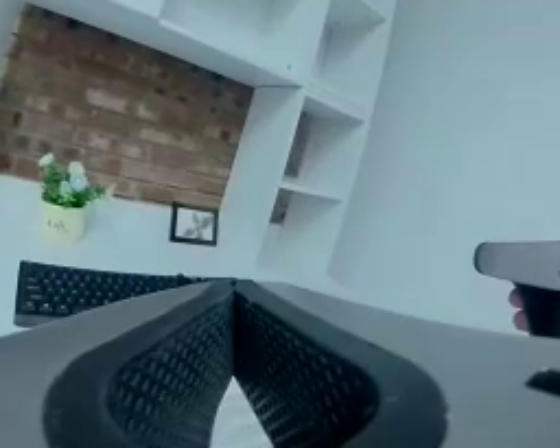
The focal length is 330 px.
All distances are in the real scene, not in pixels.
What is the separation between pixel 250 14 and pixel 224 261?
2.418 feet

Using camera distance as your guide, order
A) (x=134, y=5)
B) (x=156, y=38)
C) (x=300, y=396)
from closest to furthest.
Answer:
1. (x=300, y=396)
2. (x=134, y=5)
3. (x=156, y=38)

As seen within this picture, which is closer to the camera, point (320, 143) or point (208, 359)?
point (208, 359)

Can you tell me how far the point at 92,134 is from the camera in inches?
30.70

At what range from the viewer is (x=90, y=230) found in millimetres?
768

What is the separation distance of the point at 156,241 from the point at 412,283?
86.8 cm

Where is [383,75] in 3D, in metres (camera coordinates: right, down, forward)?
(0.458, -0.600, 1.286)

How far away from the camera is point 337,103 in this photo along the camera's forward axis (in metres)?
0.86

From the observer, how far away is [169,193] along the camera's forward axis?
98.7 cm

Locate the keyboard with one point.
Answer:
[101,291]

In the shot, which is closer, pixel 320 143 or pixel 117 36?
pixel 117 36

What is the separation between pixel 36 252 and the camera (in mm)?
568

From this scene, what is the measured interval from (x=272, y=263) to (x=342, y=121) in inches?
19.37

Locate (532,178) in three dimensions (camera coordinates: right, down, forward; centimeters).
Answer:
(77.1, -9.0, 91.5)

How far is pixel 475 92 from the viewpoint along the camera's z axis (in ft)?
3.37

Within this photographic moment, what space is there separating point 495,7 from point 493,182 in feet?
2.05

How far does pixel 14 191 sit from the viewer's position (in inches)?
25.38

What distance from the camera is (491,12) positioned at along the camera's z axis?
94.5 centimetres
